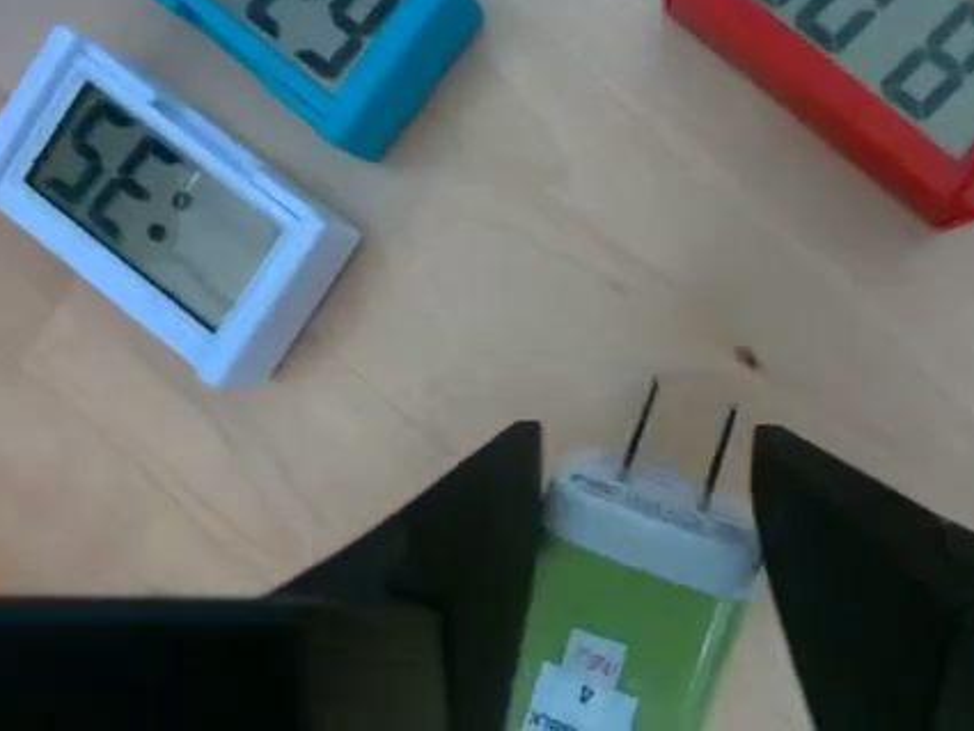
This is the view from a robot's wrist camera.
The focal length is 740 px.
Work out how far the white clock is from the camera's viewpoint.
Looks like 130 millimeters.

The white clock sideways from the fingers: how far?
Around 84 millimeters left.

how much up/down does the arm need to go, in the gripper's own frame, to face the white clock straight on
Moving 31 millimeters up aligns it.

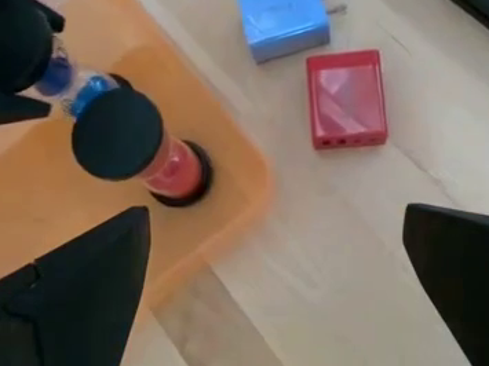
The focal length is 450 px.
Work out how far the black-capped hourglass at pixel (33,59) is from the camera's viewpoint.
Looks like 200 millimeters.

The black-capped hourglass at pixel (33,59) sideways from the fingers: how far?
Around 103 millimeters left.

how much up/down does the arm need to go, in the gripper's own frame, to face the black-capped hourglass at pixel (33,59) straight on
Moving 23 millimeters up aligns it.

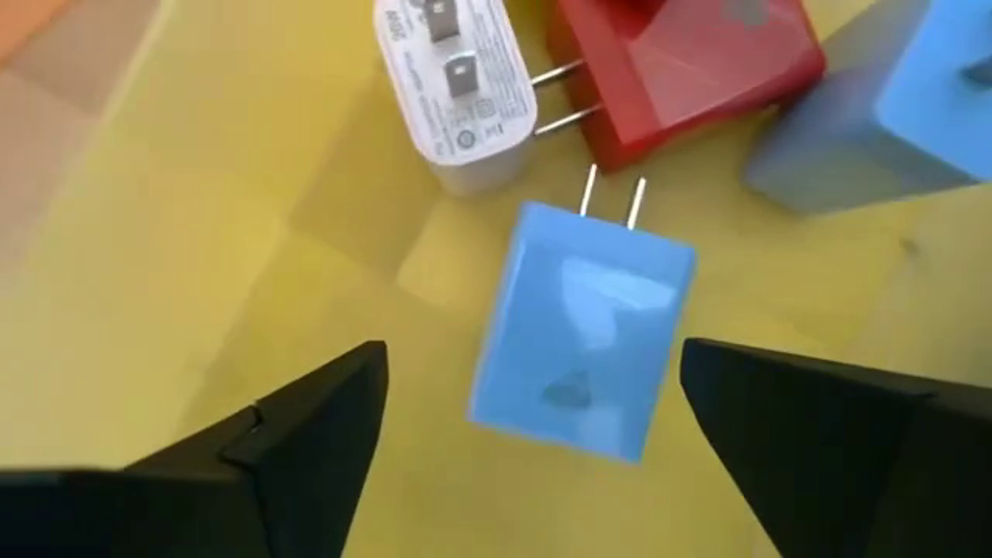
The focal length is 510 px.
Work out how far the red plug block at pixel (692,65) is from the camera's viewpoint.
Looks like 121 millimeters.

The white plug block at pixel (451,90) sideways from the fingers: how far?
Around 19 millimeters left.

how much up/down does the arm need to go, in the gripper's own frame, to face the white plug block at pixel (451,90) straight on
Moving 55 millimeters up aligns it.

